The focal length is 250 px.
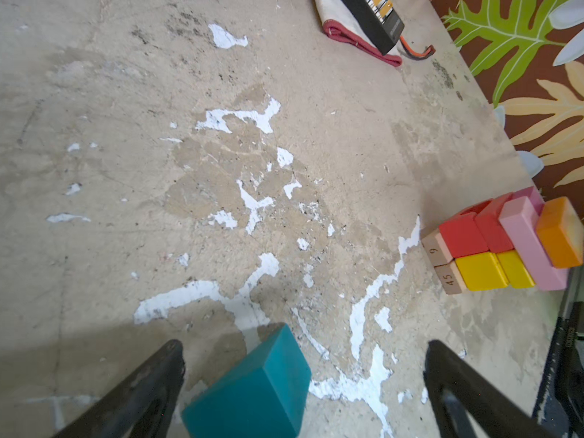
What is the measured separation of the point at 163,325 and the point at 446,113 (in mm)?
417

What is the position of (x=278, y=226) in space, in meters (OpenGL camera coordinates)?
(-0.008, -0.004, -0.155)

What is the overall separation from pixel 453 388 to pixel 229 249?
110 millimetres

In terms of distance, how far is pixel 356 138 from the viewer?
0.223 m

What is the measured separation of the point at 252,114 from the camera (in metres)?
0.173

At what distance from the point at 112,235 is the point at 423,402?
0.685 ft

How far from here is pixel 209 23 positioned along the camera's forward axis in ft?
0.596

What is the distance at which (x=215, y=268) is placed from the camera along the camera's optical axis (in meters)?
0.129

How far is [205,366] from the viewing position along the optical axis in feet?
0.374

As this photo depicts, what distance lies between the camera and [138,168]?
5.04 inches

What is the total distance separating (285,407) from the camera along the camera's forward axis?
97 mm

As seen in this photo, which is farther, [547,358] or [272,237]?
[547,358]

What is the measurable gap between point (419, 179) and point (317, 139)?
13.0 centimetres

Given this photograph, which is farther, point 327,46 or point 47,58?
point 327,46

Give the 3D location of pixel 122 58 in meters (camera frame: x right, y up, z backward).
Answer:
(-0.096, 0.085, -0.143)

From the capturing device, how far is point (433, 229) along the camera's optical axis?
23.6cm
